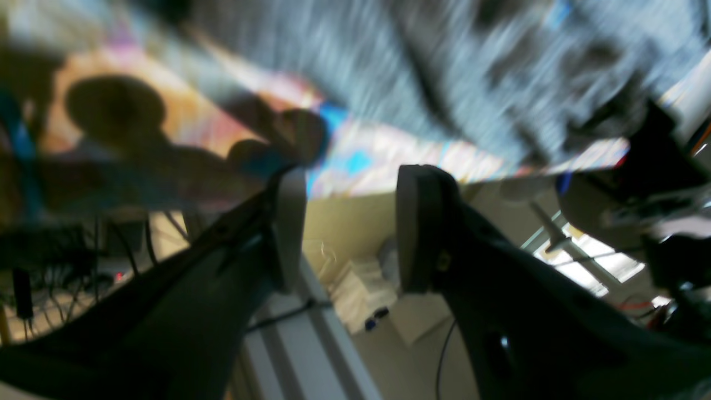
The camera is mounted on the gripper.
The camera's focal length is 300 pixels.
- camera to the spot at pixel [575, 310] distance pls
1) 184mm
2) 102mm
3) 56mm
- 3
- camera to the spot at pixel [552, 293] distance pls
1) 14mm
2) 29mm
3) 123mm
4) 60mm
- 4
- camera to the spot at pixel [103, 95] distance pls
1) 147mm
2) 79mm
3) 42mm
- 2
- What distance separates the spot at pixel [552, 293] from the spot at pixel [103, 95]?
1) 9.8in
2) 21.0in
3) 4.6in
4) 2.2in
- 3
